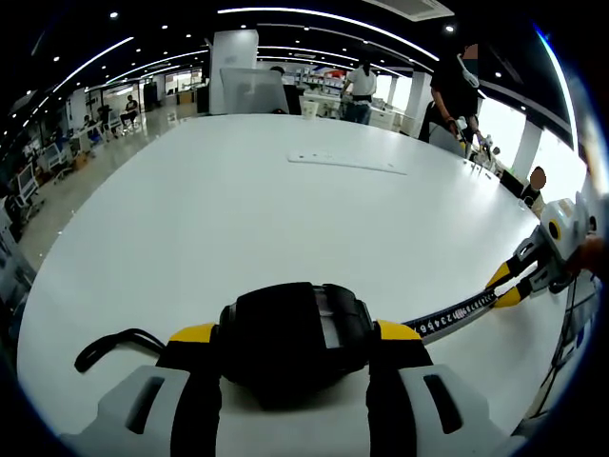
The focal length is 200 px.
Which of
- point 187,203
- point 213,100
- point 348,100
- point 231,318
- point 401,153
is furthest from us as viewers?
point 213,100

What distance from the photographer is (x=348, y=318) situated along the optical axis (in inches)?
3.06

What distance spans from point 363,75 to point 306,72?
13.031 feet

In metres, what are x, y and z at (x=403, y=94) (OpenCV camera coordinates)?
(3.250, -4.347, 4.620)

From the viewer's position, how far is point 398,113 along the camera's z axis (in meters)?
4.507

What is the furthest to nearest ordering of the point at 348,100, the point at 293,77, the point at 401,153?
the point at 293,77, the point at 348,100, the point at 401,153

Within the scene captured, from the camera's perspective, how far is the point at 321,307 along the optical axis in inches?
3.08

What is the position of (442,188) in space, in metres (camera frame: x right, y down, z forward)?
(0.386, -0.121, 0.438)

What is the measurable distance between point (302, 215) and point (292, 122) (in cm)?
61.7

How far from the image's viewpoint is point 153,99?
3.323 metres

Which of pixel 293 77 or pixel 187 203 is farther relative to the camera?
pixel 293 77

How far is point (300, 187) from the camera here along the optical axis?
323mm

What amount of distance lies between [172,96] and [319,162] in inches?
237.52

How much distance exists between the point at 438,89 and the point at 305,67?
571.6 centimetres

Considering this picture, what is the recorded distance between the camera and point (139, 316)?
13.0 centimetres

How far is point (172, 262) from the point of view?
0.184 m

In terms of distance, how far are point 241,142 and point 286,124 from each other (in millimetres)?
292

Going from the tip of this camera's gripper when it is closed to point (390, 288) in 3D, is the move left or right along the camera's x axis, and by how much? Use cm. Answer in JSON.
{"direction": "right", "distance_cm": 9.1}

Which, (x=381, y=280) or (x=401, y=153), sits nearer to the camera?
(x=381, y=280)

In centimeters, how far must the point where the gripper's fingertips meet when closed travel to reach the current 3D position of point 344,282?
8.8

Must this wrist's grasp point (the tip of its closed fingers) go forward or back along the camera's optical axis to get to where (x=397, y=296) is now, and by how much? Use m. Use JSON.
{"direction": "forward", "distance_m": 0.069}

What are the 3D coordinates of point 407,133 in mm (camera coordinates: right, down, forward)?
(3125, -2891, 4770)

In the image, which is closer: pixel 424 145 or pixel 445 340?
pixel 445 340

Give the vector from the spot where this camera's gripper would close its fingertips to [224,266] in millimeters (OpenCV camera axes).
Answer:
(-81, -25, 75)

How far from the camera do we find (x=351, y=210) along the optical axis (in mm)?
288

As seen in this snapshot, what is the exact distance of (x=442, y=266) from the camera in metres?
0.222

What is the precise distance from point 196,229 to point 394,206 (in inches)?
12.03
